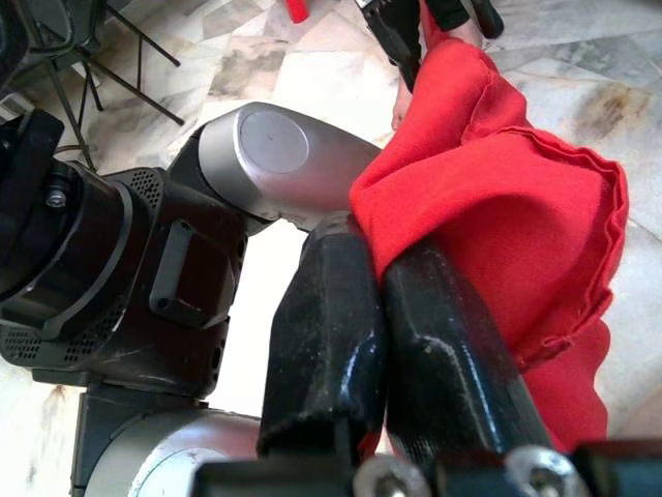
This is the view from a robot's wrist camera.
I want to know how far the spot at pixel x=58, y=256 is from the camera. about 0.163 m
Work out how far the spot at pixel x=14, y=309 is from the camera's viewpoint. about 0.171 m
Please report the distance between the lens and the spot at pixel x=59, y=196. about 0.163 m
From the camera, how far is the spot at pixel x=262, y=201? about 0.289 m
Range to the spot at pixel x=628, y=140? about 0.865 m
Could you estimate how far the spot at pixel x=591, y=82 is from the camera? about 0.942 m
